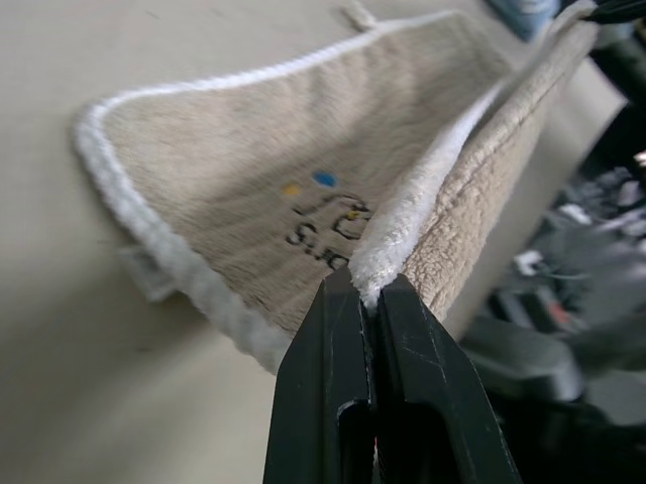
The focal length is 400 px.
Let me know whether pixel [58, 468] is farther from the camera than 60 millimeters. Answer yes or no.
Yes.
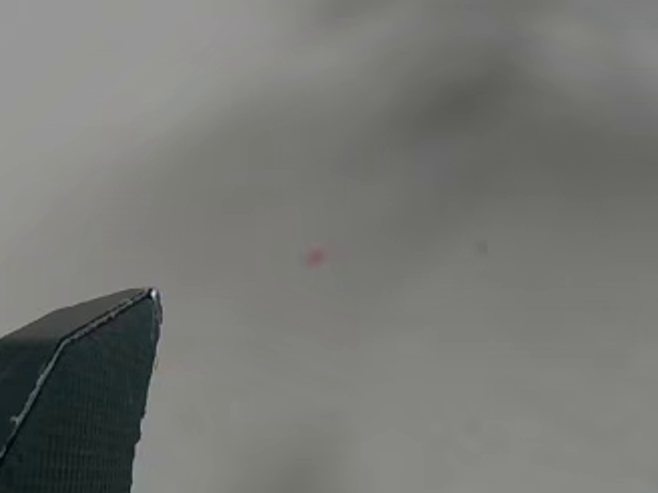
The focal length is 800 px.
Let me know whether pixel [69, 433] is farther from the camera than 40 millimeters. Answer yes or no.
Yes.
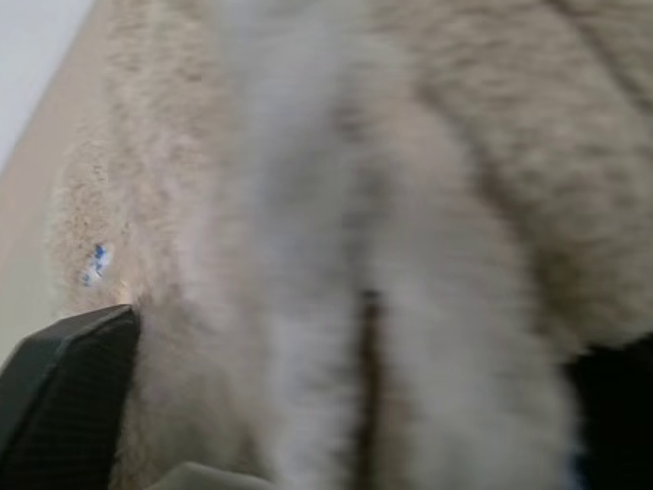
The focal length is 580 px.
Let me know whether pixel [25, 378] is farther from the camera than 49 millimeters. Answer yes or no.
Yes.
